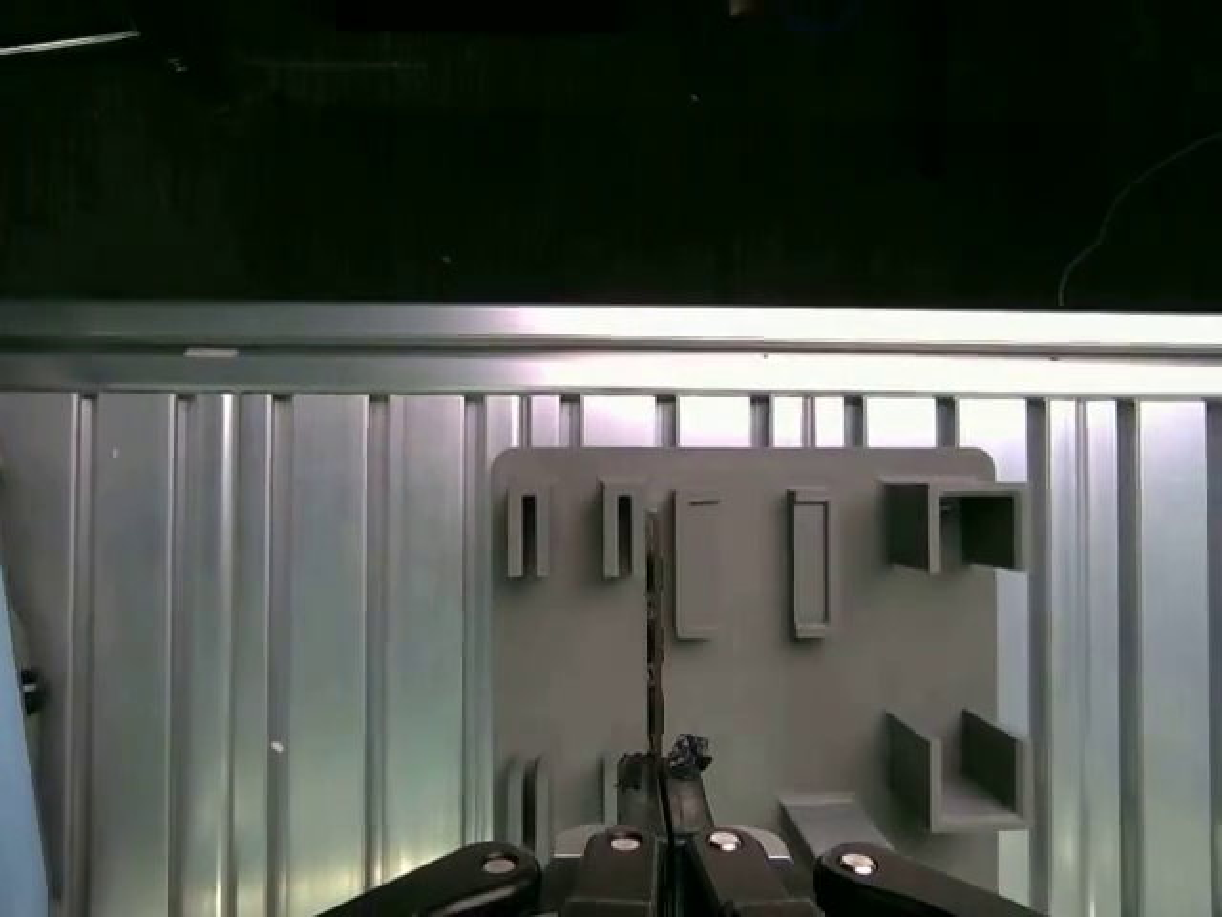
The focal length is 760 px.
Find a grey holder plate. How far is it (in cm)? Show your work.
Location: (833, 597)
Opposite edges: (493, 666), (995, 666)
Apparent span = 995 - 493 = 502 px
Actual span: about 20.6 cm
Depth = focal length * actual span / apparent span = 760 * 20.6 / 502 = 31.2 cm
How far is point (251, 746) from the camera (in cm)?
30.7
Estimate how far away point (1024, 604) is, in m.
0.319
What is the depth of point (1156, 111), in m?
1.167
